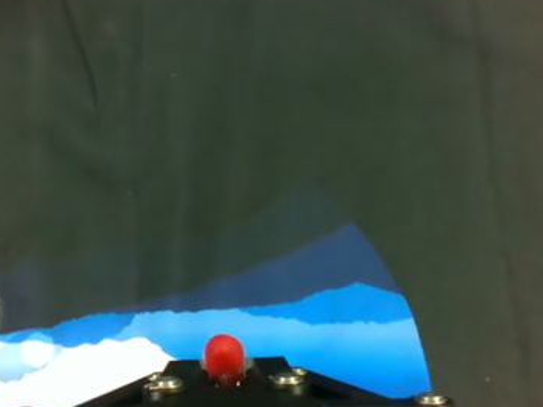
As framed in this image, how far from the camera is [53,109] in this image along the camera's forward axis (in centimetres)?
42.6

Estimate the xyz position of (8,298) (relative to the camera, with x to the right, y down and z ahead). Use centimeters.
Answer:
(-15.3, 5.6, 39.9)

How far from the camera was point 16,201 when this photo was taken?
412 millimetres

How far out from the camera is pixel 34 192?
1.359 feet

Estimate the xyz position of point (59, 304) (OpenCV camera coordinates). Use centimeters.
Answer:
(-12.4, 5.9, 40.0)

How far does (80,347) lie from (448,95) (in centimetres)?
26.9

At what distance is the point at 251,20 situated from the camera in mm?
445

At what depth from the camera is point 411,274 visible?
1.352 feet

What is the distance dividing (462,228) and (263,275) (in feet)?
0.397

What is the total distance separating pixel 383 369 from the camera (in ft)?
1.309

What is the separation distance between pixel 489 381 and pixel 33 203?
28.4 centimetres

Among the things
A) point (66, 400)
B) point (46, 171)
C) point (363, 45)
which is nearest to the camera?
point (66, 400)

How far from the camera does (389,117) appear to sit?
17.08 inches

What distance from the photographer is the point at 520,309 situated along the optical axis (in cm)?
41.0

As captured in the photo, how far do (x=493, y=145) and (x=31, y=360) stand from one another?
0.302m

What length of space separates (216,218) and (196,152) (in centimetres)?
4.3

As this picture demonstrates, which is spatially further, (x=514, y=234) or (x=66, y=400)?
(x=514, y=234)

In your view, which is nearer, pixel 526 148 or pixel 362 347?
pixel 362 347

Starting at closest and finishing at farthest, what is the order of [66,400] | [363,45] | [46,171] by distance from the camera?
[66,400], [46,171], [363,45]

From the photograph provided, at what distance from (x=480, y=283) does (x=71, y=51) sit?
288 mm

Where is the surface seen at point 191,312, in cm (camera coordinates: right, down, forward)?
(-4.6, 6.3, 40.2)

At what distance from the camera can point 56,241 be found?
1.339 feet

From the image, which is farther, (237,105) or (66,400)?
(237,105)
